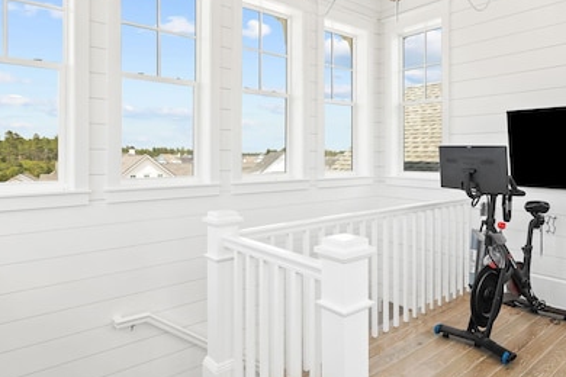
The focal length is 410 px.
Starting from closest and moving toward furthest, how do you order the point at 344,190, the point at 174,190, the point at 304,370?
1. the point at 304,370
2. the point at 174,190
3. the point at 344,190

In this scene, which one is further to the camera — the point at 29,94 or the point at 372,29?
the point at 372,29

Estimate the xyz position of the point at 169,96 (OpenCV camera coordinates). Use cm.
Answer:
(-92, -78, 350)

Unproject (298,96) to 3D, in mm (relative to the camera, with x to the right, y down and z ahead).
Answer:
(175, -964, 4212)

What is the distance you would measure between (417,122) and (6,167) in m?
3.76

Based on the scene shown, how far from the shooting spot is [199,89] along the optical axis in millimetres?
3609

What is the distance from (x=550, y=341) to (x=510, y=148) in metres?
1.59

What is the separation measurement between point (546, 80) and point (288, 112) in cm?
245

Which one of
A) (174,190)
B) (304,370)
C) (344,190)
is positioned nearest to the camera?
(304,370)

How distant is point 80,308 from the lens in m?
3.09

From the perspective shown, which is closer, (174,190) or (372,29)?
(174,190)

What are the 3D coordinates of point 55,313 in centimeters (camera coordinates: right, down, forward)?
(-145, 80, 300)

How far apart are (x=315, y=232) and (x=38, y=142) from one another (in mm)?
2500

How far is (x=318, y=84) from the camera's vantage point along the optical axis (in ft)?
14.1

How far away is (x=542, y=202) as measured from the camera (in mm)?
3188

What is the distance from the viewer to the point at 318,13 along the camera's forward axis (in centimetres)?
417

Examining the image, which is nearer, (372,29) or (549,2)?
(549,2)

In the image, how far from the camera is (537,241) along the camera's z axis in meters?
3.45

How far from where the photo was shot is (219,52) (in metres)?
3.56

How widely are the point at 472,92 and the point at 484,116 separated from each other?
0.28m

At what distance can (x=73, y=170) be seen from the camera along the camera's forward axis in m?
3.02

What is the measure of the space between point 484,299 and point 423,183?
1.84 m

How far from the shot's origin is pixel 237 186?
3761mm
